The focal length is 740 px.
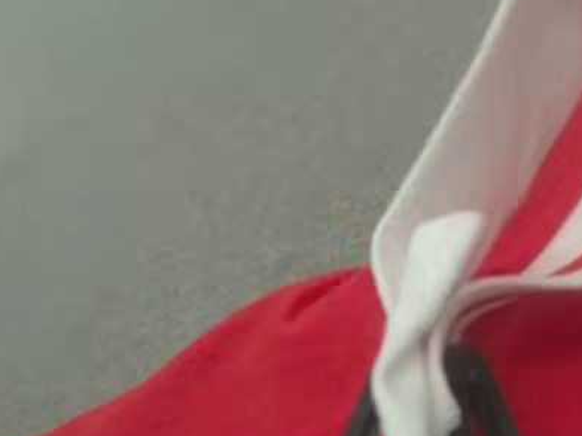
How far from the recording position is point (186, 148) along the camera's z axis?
34.3 centimetres

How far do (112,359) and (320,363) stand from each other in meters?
0.114

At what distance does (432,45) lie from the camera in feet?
0.884

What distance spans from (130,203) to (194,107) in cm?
5.7

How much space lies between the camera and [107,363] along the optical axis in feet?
0.898

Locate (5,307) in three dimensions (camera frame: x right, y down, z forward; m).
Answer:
(-0.129, 0.041, 0.362)

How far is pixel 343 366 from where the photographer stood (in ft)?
0.587

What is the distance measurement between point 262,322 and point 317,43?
0.168m

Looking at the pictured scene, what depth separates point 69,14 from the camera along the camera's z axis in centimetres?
77.5

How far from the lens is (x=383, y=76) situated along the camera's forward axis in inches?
10.88

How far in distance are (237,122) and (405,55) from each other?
0.276 feet

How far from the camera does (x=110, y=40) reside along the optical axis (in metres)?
0.794

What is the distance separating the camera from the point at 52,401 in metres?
0.284

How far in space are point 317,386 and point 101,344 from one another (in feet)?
0.415

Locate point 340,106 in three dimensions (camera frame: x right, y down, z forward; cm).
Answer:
(1.9, -4.2, 28.1)

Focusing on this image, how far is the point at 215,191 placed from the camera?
0.300m

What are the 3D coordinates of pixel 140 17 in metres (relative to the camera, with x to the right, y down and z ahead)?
(-0.144, -0.197, 0.765)
